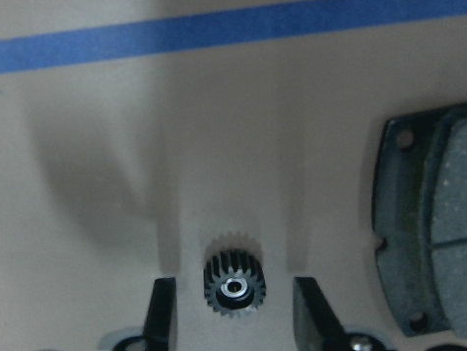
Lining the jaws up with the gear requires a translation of 0.0 centimetres to the left and 1.2 centimetres up.
